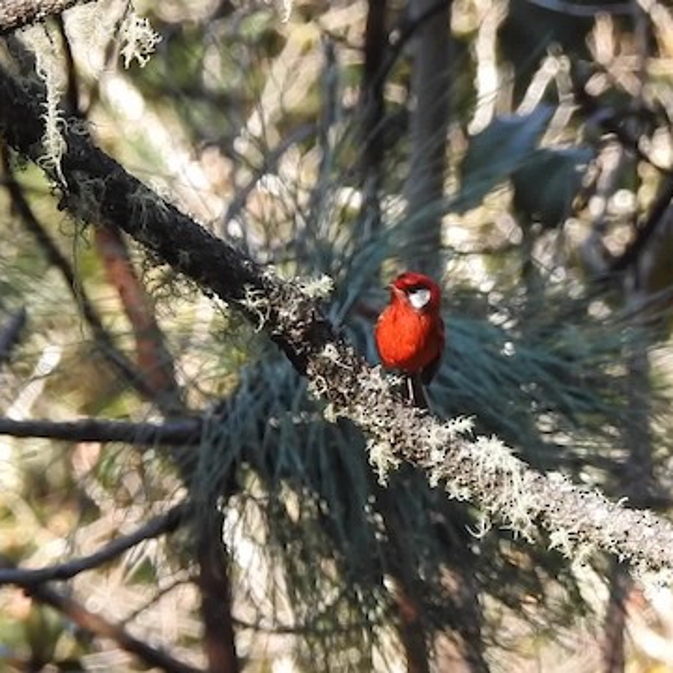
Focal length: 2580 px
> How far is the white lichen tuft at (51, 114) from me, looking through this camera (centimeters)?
181 cm.
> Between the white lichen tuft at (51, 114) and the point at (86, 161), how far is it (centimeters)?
7 cm.
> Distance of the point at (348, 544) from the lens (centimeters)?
257 cm.
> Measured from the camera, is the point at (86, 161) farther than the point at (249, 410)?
No.
